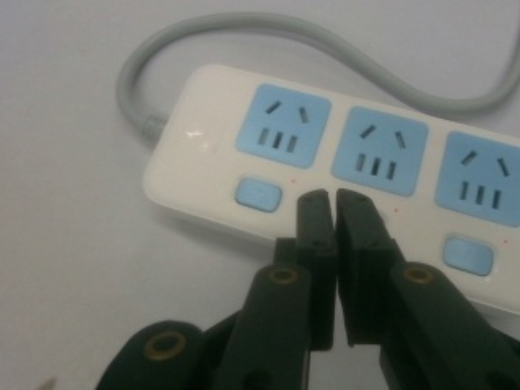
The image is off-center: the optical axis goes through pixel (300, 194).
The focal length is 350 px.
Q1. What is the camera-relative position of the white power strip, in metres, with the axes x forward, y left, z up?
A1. (0.148, 0.012, 0.023)

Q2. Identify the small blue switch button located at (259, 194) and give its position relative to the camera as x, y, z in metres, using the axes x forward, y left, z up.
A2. (0.141, 0.016, 0.000)

